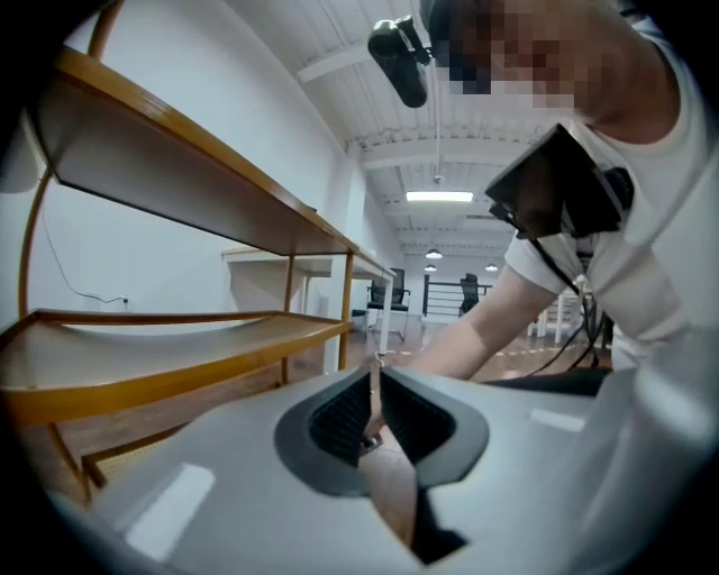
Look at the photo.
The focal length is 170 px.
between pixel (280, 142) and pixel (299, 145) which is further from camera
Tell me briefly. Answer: Pixel (299, 145), I'd say.
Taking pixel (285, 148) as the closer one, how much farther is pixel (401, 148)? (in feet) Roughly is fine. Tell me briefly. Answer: My estimate is 3 feet.
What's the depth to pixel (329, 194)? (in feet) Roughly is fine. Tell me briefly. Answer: Estimated at 6 feet.
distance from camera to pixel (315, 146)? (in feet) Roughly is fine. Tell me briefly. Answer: I'd estimate 5 feet.
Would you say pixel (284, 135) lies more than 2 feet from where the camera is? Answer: yes
